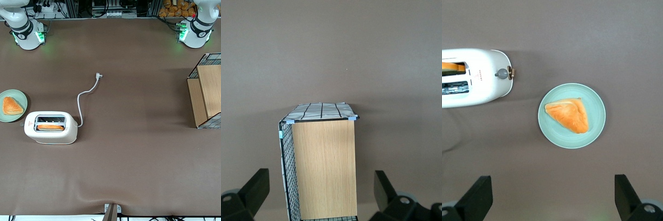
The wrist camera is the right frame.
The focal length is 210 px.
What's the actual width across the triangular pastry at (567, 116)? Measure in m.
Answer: 0.095 m
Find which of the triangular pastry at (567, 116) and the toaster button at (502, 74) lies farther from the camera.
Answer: the triangular pastry
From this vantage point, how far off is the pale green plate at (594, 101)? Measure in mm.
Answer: 621 mm
